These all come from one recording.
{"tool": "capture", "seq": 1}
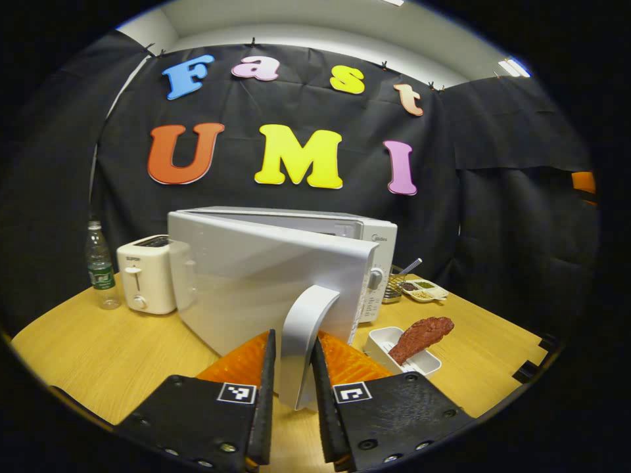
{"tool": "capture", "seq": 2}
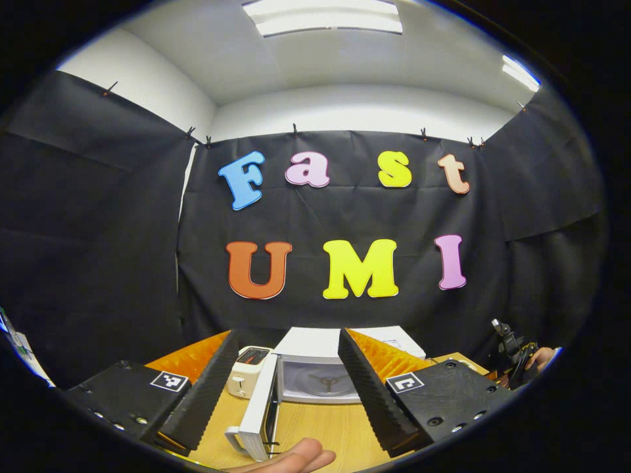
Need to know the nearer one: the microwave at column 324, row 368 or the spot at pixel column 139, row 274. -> the microwave at column 324, row 368
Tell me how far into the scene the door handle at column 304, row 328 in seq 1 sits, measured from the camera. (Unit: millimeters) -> 111 mm
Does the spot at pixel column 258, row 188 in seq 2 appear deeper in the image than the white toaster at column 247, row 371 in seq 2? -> yes
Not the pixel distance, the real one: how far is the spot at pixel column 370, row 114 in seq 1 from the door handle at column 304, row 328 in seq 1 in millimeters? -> 1001 mm
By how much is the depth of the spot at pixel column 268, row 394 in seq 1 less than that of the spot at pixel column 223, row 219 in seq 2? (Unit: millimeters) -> 859 mm
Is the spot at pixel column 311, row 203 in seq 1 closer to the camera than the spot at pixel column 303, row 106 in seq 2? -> yes
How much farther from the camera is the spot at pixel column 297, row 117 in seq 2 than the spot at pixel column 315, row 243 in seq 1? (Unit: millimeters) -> 1413 mm
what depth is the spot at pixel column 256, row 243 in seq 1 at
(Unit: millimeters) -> 157 mm
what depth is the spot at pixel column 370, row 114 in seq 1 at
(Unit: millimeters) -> 785 mm
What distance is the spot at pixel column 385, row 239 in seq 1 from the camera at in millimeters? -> 360 mm
